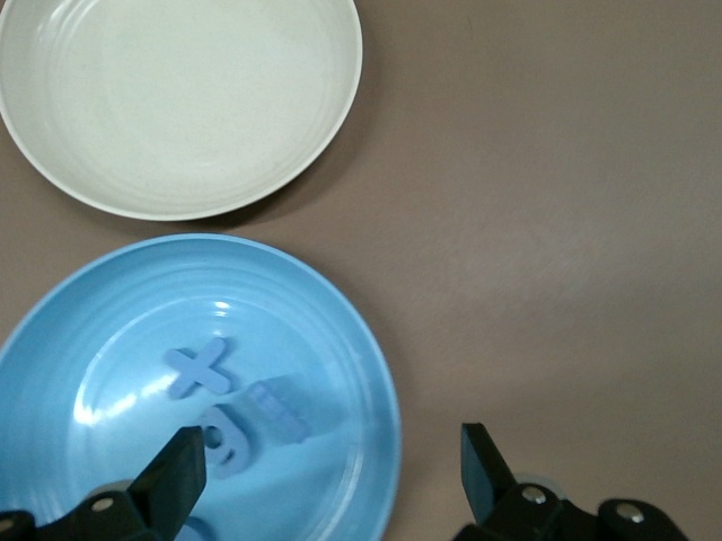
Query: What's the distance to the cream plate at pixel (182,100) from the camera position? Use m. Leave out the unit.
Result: 0.26
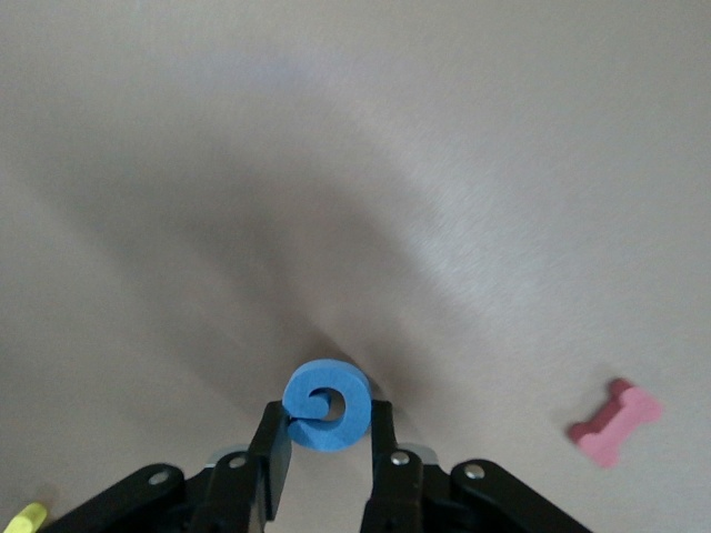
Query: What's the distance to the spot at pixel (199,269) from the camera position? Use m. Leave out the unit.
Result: 0.16
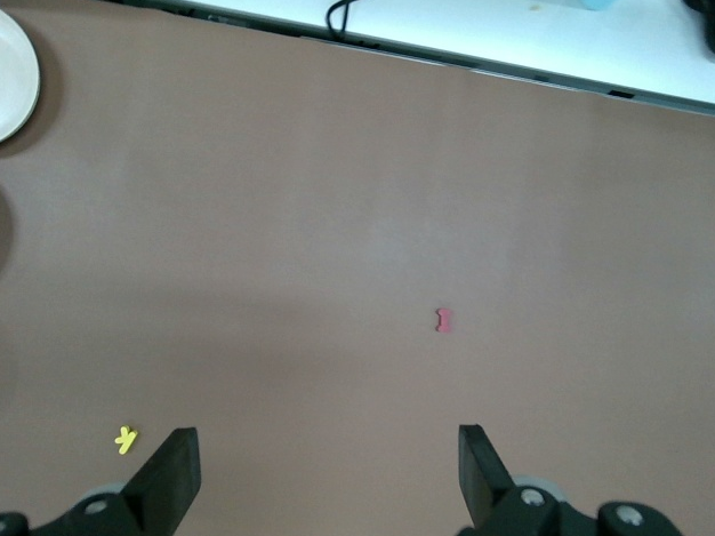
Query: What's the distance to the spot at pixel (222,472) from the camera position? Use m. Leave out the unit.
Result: 0.60
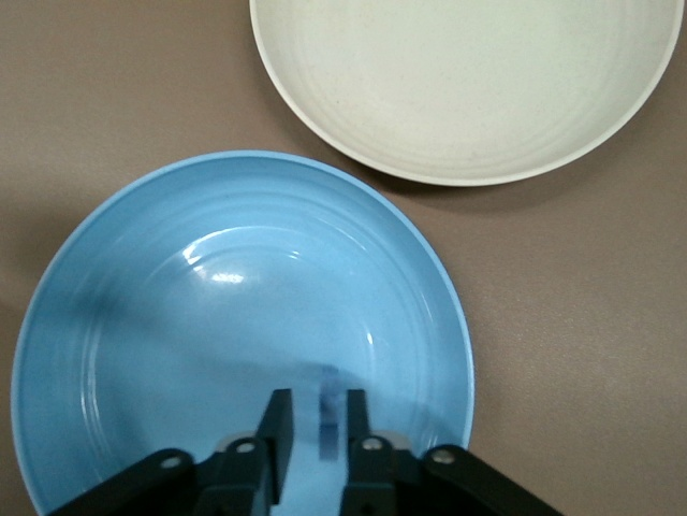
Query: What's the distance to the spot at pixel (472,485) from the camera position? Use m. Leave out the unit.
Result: 0.10
